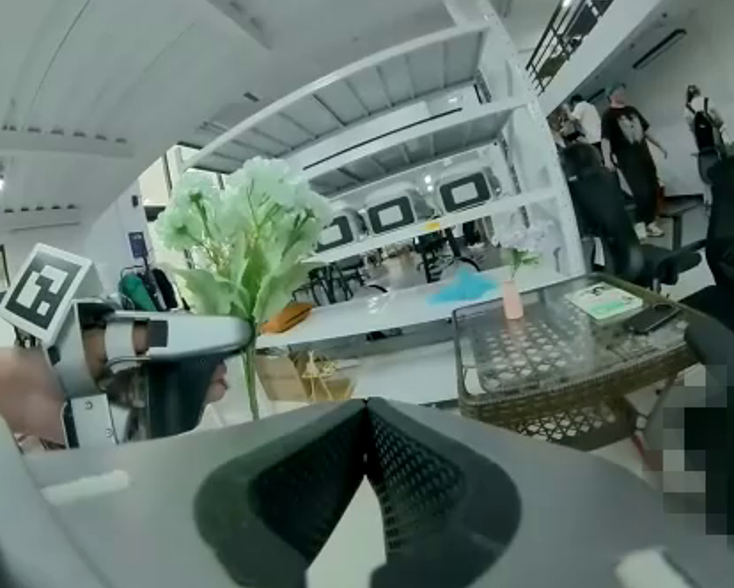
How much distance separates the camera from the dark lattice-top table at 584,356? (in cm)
Depth: 50.1 centimetres.
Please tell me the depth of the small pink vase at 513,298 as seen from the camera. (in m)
Looks like 0.800 metres.
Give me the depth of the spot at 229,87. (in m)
Roughly 1.858 metres from the viewpoint.
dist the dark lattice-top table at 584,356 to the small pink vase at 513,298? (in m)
Somewhere around 0.326 metres.
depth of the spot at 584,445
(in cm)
Depth: 59.4 centimetres.
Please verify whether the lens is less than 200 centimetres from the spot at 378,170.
yes
